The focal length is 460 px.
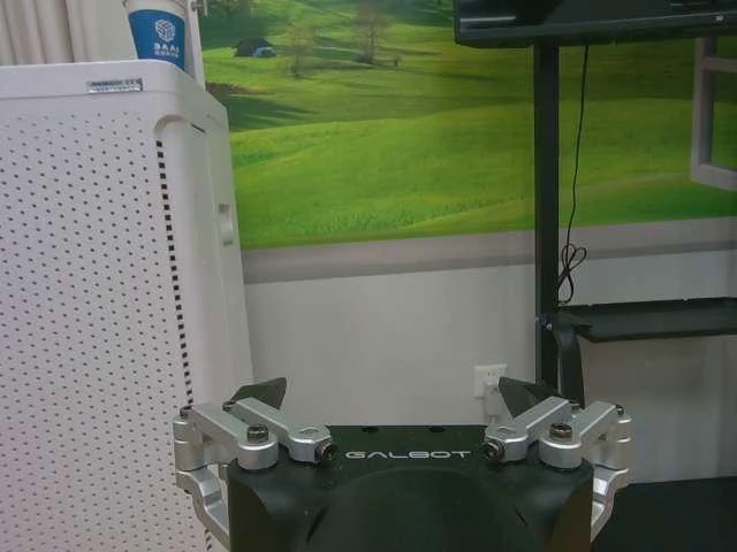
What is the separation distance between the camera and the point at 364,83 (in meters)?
1.052

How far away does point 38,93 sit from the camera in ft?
1.898

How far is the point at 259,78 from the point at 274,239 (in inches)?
14.64

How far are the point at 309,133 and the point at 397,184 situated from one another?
0.239 meters

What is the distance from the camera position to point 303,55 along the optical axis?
1.038 metres

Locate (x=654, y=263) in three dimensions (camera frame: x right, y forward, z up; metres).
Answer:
(0.722, 1.142, 0.048)

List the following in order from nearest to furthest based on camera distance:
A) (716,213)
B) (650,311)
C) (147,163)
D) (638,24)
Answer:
1. (147,163)
2. (638,24)
3. (650,311)
4. (716,213)

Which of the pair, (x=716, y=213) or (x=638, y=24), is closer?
(x=638, y=24)

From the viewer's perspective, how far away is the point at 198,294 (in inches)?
25.46

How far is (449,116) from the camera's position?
1.069m

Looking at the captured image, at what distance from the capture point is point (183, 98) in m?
0.621

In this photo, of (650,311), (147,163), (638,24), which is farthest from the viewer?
(650,311)

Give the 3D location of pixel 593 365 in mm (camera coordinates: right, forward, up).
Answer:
(585, 1180, -215)

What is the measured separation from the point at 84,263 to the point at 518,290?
36.46 inches

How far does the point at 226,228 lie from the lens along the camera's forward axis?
803 millimetres

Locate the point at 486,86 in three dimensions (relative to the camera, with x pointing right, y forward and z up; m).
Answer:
(0.275, 1.061, 0.460)

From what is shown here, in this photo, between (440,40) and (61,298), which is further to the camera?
(440,40)

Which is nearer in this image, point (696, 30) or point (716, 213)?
point (696, 30)

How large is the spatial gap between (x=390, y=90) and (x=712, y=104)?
775mm

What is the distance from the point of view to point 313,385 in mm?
1163

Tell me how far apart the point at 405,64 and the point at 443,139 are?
0.628ft

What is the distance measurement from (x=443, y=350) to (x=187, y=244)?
72.5 centimetres

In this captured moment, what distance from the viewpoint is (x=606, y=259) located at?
113.7 cm
